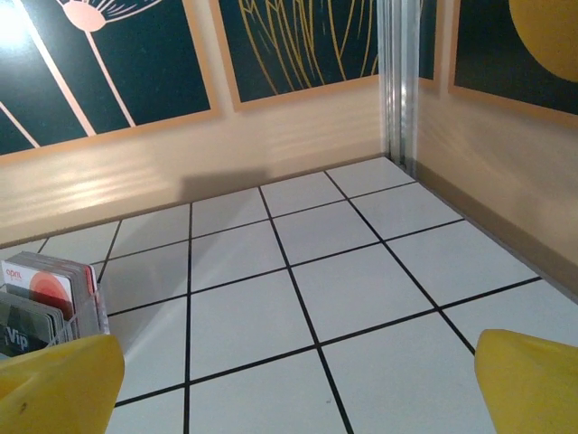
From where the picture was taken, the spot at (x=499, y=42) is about 35.4 centimetres away.
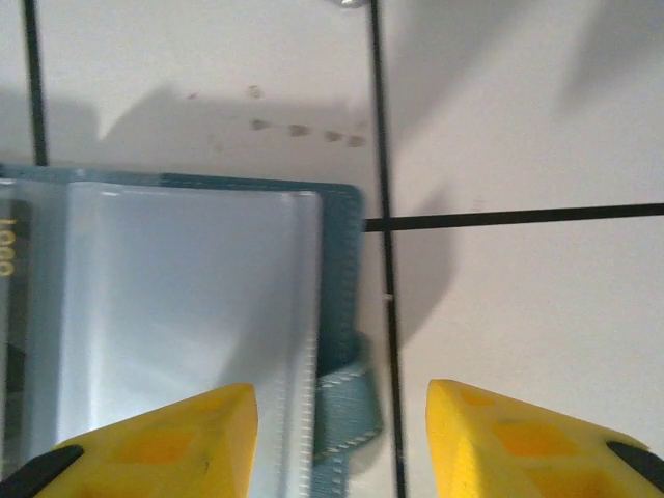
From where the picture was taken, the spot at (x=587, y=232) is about 12.8 centimetres away.
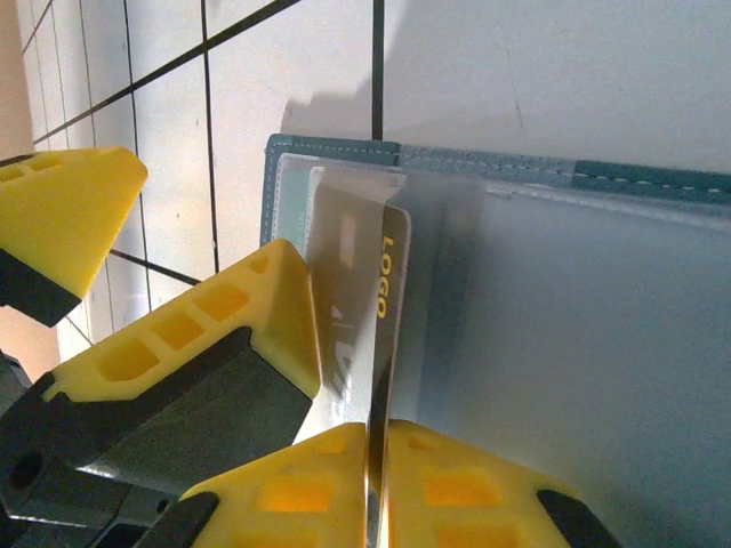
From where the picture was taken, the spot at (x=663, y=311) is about 7.1 centimetres away.
